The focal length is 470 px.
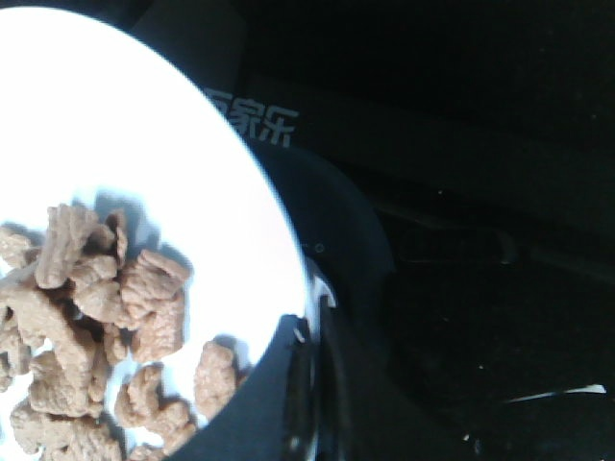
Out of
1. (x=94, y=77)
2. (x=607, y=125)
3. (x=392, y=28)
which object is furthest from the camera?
(x=392, y=28)

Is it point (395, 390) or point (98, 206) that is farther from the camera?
point (98, 206)

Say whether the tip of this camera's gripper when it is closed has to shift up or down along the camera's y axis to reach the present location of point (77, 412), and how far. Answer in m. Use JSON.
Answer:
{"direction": "down", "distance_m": 0.026}

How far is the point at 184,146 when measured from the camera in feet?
0.408

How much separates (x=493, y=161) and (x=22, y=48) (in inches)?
5.85

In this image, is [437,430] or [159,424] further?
[159,424]

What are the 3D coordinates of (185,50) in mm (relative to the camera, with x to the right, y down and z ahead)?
(-51, -72, 204)

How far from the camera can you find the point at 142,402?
0.139 m

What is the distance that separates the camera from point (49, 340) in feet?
0.473

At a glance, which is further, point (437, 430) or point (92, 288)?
point (92, 288)

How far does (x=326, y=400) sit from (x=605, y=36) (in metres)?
0.150

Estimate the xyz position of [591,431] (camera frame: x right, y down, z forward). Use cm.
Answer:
(9.0, 6.6, 14.9)

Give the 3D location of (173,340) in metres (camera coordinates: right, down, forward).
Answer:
(-0.038, 0.035, 0.139)

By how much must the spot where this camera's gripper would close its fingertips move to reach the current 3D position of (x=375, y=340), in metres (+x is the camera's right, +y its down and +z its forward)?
(0.023, 0.012, 0.055)

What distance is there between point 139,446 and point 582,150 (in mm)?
168

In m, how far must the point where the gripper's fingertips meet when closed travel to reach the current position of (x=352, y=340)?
0.023

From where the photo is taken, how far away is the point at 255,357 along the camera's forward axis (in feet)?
0.424

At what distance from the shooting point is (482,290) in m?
0.162

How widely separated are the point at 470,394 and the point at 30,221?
157mm

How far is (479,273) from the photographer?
0.163 m

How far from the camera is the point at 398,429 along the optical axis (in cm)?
6.7

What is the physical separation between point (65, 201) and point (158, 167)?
0.041 metres

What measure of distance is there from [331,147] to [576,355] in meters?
0.108

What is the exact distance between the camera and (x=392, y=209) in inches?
6.81

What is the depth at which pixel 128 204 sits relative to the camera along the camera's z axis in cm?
14.1

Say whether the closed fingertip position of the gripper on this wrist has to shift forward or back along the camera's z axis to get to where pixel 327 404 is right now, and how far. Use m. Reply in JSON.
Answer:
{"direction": "back", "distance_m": 0.030}

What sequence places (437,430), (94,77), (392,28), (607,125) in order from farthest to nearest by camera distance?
(392,28), (607,125), (94,77), (437,430)
